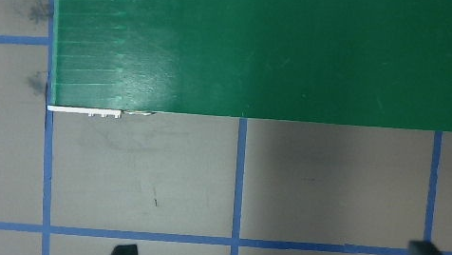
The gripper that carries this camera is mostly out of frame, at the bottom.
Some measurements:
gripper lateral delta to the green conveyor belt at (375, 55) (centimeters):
right by 13.6
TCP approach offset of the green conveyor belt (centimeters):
31.3
